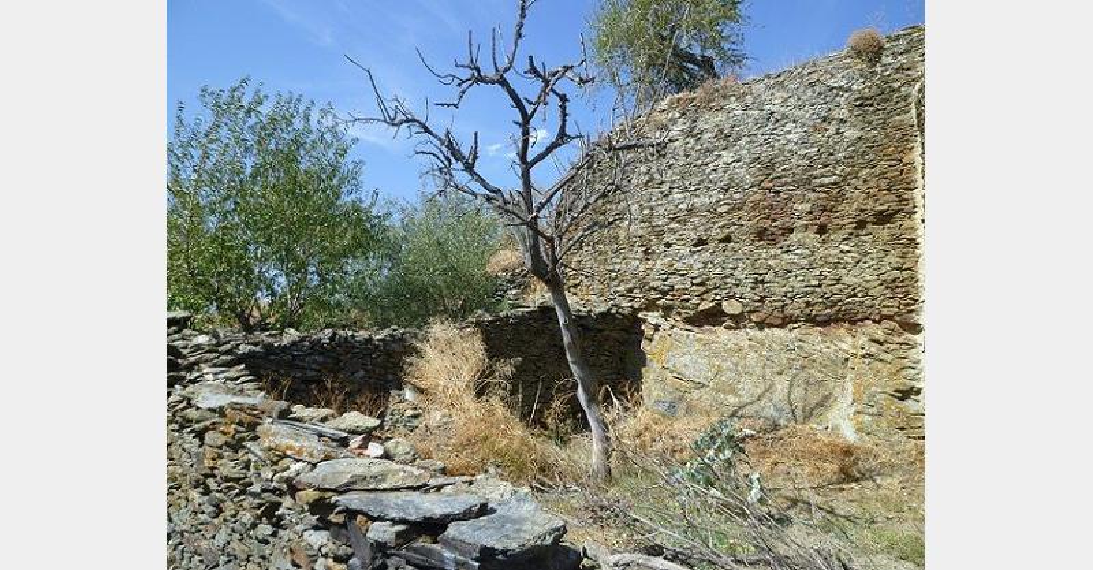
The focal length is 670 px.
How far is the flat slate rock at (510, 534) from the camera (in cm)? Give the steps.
Edges: (438, 538), (566, 525)
Physical size ≈ 35.1 cm
Size in the image = √((566 - 438)² + (538 - 525)²) = 129 px
Depth = focal length · physical size / size in the image = 670 · 35.1 / 129 = 182.3 cm
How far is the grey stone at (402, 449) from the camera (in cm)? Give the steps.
Edges: (384, 450), (416, 450)
Physical size ≈ 13.5 cm
Size in the image = 416 - 384 = 32 px
Depth = focal length · physical size / size in the image = 670 · 13.5 / 32 = 282.7 cm
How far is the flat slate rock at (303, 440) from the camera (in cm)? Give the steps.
Edges: (257, 431), (339, 455)
Physical size ≈ 34.3 cm
Size in the image = √((339 - 257)² + (455 - 431)²) = 85 px
Depth = focal length · physical size / size in the image = 670 · 34.3 / 85 = 270.4 cm
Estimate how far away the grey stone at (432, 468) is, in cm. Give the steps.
Edges: (415, 461), (447, 470)
Physical size ≈ 12.8 cm
Size in the image = √((447 - 415)² + (470 - 461)²) = 33 px
Depth = focal length · physical size / size in the image = 670 · 12.8 / 33 = 259.9 cm
